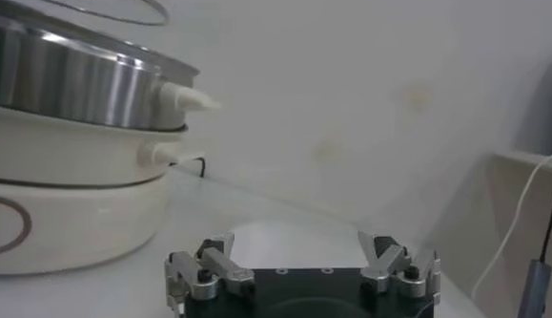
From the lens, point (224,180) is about 75.8 cm away.
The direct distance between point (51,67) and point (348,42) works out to 58.9 cm.
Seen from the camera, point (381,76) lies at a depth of 70.4 cm.
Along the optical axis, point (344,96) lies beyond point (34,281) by 43.2 cm.
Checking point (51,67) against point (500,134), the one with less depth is point (51,67).
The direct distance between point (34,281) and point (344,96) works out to 62.2 cm.
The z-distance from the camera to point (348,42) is 69.5 cm.
